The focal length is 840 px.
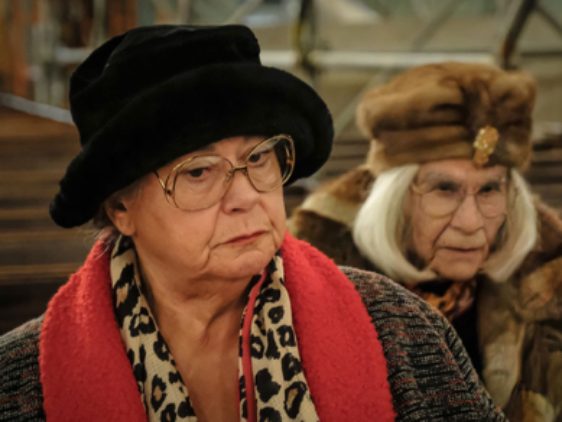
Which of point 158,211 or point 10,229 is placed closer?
point 158,211

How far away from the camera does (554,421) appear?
1.60 m

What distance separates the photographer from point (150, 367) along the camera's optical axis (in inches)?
43.0

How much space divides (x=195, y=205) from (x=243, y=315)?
0.18 meters

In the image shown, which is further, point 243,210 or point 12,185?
point 12,185

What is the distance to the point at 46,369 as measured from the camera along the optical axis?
1064mm

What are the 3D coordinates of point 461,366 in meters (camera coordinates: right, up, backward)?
(0.25, -0.22, -1.17)

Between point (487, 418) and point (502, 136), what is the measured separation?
1.99ft

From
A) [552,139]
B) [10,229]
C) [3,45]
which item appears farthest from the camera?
[3,45]

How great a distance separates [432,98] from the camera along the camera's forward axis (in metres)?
1.57

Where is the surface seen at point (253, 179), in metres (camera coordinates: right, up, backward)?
(-0.04, 0.04, -1.11)

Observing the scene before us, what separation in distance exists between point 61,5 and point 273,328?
9708 mm

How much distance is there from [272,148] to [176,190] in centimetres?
14

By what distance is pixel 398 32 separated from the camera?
7.52 metres

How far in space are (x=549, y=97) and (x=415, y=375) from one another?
263 inches

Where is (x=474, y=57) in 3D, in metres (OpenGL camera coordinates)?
(0.94, 0.75, -4.07)

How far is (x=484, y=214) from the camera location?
5.15ft

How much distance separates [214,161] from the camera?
1.08 meters

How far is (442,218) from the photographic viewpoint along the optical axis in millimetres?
1570

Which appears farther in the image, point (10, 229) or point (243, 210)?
point (10, 229)

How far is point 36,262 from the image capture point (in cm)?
291

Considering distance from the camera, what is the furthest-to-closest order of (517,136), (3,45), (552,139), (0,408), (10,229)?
(3,45) > (552,139) > (10,229) > (517,136) > (0,408)

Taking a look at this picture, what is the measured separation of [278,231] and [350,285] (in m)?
0.14
